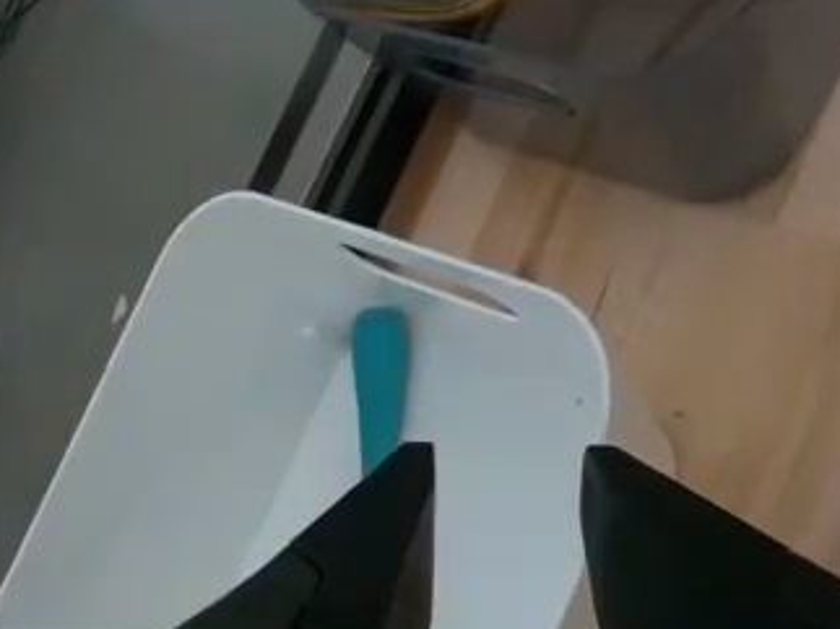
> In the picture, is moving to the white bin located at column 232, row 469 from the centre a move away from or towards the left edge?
Towards.
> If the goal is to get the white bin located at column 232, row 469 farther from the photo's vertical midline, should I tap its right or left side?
Right.
